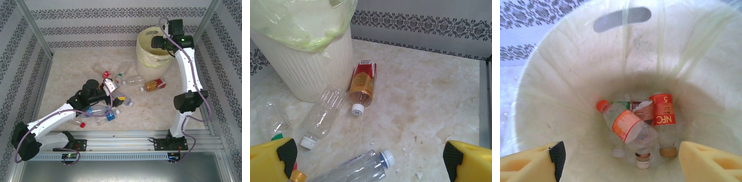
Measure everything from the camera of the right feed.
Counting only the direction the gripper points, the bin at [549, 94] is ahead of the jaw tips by 113 mm.
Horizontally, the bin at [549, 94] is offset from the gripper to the left.
